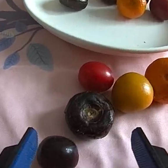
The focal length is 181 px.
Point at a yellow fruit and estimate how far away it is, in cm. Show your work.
Pixel: (132, 92)
Opposite edges: (129, 72), (134, 111)
Apparent size = sqrt((134 - 129)**2 + (111 - 72)**2) = 39 px
Physical size ~ 3.4 cm
Depth = focal length * physical size / apparent size = 181 * 3.4 / 39 = 15.8 cm
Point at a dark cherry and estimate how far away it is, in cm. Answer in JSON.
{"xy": [58, 152], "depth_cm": 11.9}
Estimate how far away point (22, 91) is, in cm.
16.8
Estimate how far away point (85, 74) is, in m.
0.160
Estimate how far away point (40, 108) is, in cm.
16.1
